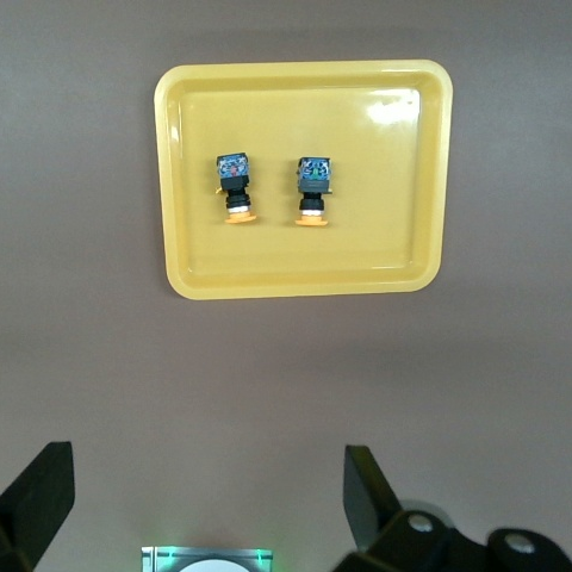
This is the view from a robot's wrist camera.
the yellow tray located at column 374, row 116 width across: 0.333 metres
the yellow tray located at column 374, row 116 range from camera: 0.544 metres
